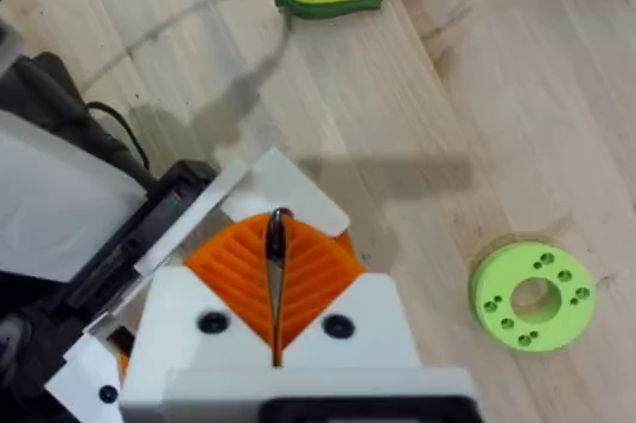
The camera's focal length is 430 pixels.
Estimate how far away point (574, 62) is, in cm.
33.4
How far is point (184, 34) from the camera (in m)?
0.375
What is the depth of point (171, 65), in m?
0.378
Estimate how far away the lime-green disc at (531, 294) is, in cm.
32.0
